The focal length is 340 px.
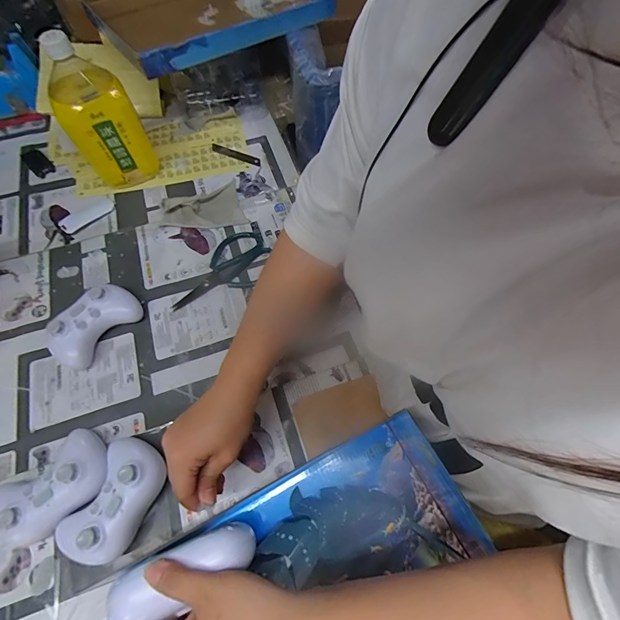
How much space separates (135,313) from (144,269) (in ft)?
0.245

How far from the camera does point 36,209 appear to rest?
54.5 cm

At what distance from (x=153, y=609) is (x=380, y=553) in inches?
7.63

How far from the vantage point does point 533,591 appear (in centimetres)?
18.3

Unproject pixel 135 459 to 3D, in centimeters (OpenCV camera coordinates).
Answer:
(-18.3, 15.7, 35.8)

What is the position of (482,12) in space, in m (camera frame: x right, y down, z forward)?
(0.076, -0.131, 0.150)

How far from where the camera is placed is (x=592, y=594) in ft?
0.553

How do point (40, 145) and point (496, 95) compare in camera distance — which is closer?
point (496, 95)

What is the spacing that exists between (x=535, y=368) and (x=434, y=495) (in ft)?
0.851

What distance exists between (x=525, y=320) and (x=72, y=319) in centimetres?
47.2

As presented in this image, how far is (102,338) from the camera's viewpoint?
0.451 meters

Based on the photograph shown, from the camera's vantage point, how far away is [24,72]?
0.589 m

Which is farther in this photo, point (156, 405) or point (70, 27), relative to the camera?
point (70, 27)

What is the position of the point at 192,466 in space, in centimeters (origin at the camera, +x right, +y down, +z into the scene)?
(-9.7, 12.9, 28.0)

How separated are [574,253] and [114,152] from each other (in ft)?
1.894

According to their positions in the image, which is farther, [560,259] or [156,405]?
[156,405]

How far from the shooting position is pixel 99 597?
33.8 centimetres

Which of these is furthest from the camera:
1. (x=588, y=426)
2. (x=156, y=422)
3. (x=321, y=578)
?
(x=156, y=422)

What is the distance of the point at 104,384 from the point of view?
16.85 inches

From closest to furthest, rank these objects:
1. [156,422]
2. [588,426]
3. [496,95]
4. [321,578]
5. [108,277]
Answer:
[588,426]
[496,95]
[321,578]
[156,422]
[108,277]

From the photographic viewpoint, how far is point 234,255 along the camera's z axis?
50.9 cm

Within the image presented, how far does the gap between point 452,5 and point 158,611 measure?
0.406 metres

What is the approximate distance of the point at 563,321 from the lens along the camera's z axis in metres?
0.133
